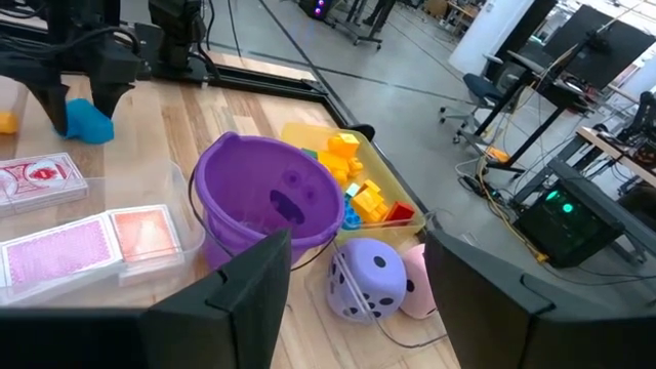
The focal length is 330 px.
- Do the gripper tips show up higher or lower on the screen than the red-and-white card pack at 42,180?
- Lower
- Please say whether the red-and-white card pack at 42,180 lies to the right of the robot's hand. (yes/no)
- No
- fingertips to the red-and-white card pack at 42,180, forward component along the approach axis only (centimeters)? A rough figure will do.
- 26 cm
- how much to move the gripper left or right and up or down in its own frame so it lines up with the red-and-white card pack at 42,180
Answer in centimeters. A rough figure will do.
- Left: 34 cm, down: 7 cm
